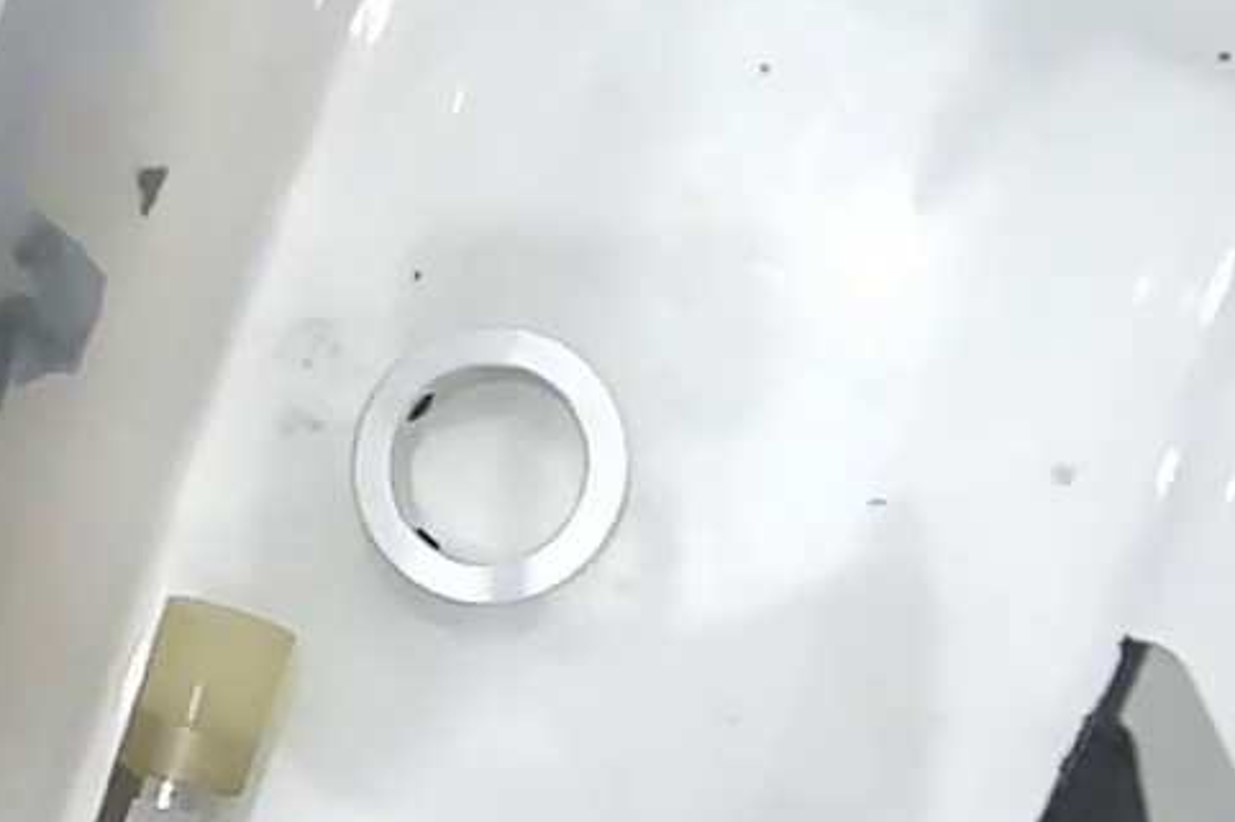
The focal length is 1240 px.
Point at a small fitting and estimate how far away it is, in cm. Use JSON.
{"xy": [198, 723], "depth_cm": 21.9}
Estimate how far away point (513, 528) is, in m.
0.231
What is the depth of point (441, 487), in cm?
23.3
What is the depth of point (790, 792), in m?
0.221
